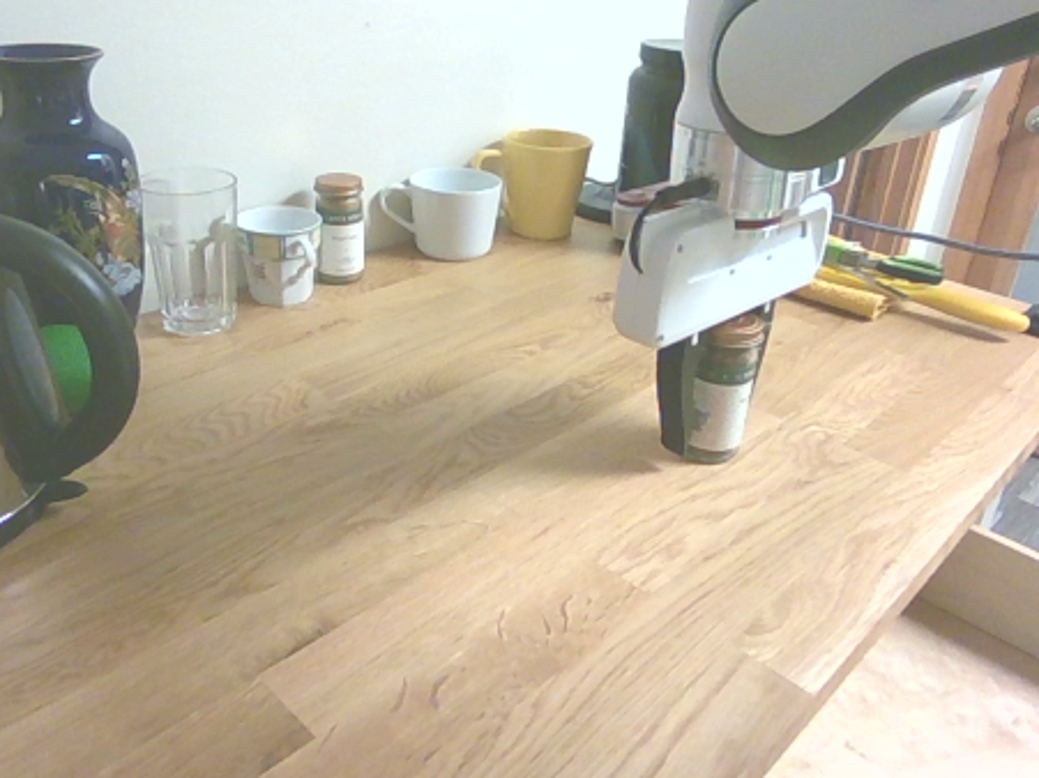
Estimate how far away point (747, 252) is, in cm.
58.7
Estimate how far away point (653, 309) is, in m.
0.535
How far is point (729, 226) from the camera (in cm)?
55.9
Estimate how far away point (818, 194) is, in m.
0.603
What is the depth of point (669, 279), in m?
0.532
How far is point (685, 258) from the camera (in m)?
0.538
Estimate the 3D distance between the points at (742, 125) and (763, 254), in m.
0.186
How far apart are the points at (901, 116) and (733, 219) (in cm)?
15.2
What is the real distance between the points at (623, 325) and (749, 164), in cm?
12.2
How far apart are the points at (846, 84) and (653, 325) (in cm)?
18.9
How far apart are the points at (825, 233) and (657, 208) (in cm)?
18.0
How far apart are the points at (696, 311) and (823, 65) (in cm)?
20.0
